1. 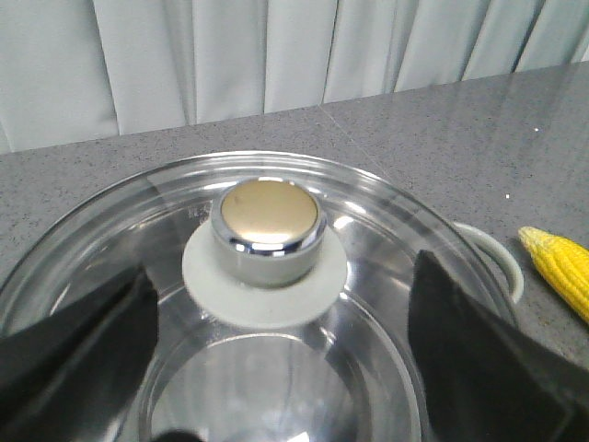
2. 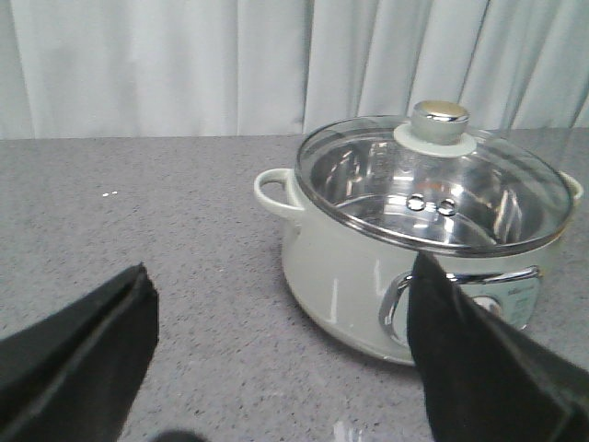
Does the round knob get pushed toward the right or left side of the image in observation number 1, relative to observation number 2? Left.
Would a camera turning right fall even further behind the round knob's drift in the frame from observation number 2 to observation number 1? Yes.
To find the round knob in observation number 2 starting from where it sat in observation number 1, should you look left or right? Right.
